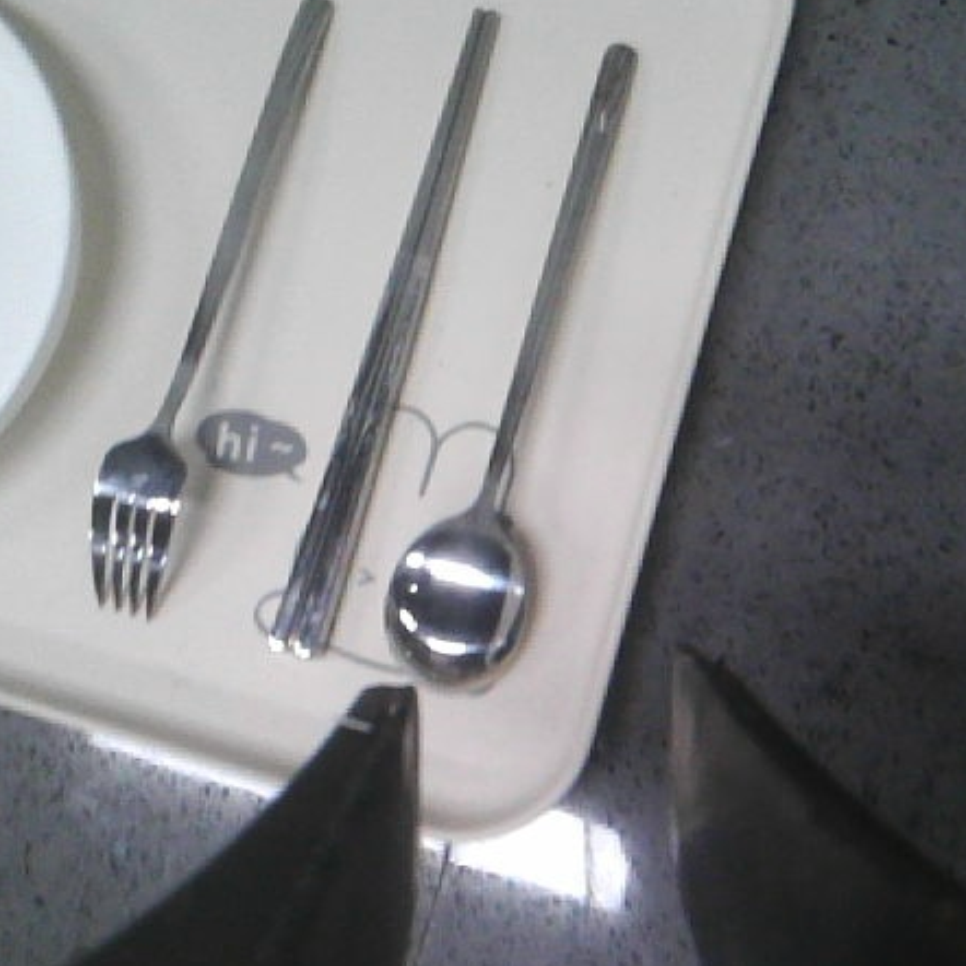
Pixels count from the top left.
finger-to-steel fork located at (136, 495) gap	205 mm
finger-to-spoon located at (457, 593) gap	164 mm
